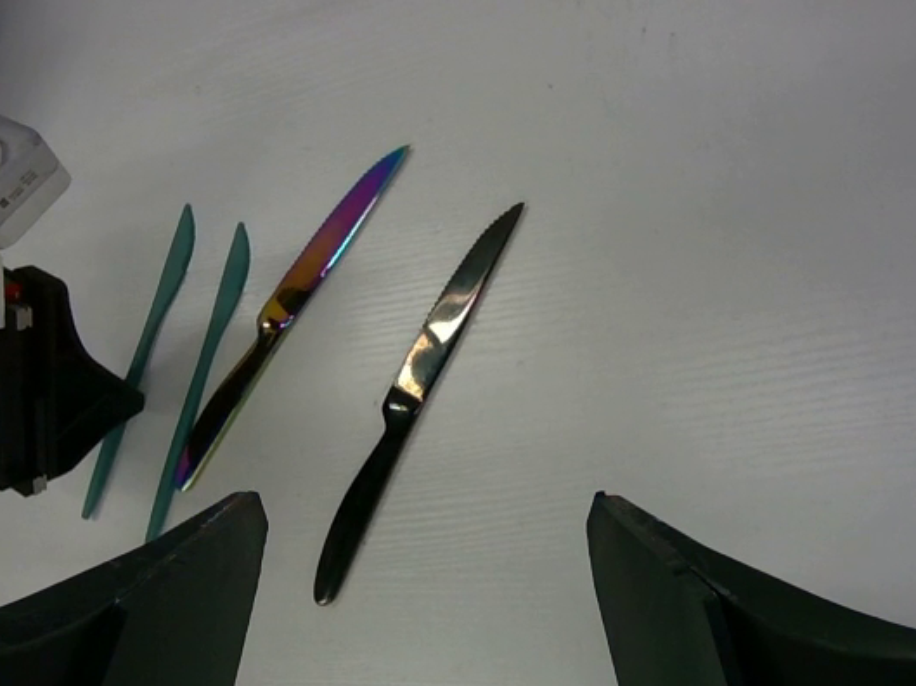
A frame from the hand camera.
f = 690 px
Q1. What distance along the pointing axis separates the jaws from the black knife at pixel <437, 338>? In centimetres, please.
A1. 15.9

Q2. Project the fingertip-to-iridescent purple knife at pixel <341, 226> vector onto the approach axis: how long is it? In centimetres, please.
A2. 21.7

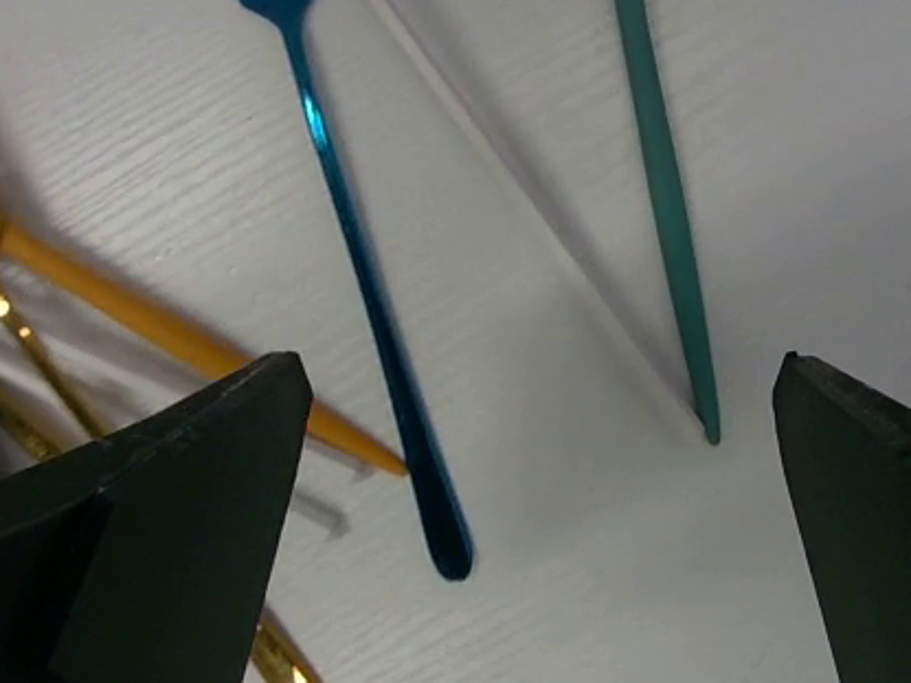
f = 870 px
Q3. What distance along the pointing axis separates the jaws from the white stick at pixel <510, 174>? In centimetres, please.
A3. 8.2

Q4. Project the fingertip-to-orange-gold handle at pixel <183, 339> vector onto the approach axis: how long is it? In centimetres, please.
A4. 4.8

